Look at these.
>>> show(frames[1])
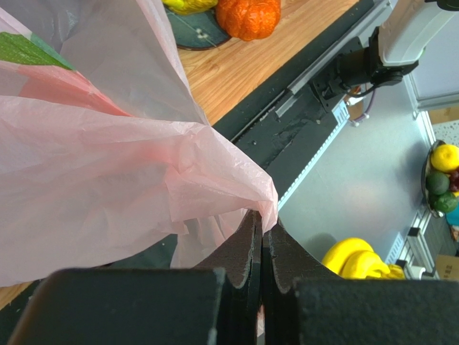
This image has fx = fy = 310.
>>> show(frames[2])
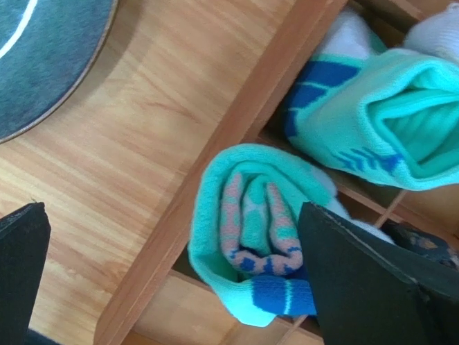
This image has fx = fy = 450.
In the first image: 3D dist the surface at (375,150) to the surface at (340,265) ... 29.4 centimetres
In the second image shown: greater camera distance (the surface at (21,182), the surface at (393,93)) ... The surface at (21,182)
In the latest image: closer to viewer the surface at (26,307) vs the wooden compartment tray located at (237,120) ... The surface at (26,307)
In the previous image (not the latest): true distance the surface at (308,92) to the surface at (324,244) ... 27.2 centimetres
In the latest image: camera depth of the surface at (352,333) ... 10.9 centimetres
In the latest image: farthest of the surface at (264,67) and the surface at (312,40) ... The surface at (264,67)
